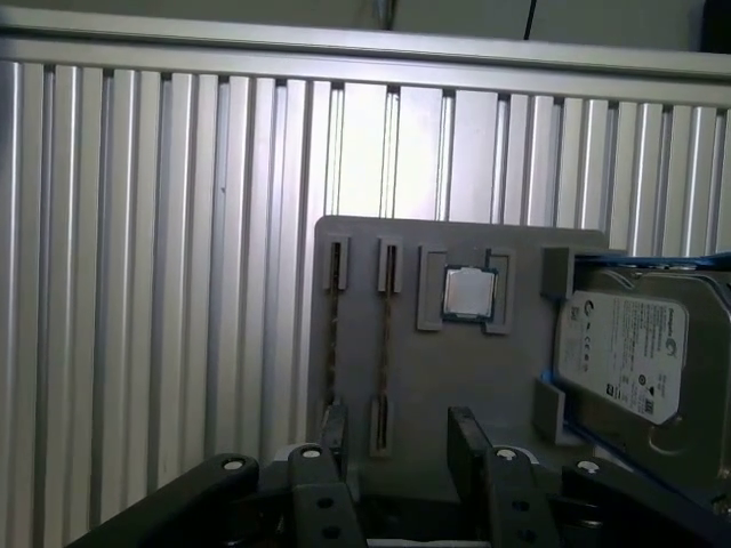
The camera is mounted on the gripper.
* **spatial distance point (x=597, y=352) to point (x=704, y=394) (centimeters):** 7.6
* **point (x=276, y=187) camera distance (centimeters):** 31.7
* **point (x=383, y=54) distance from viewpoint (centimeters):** 31.6
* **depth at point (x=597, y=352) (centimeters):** 26.1
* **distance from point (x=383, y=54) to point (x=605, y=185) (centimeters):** 18.6
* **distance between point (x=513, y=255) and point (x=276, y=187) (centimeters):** 17.0
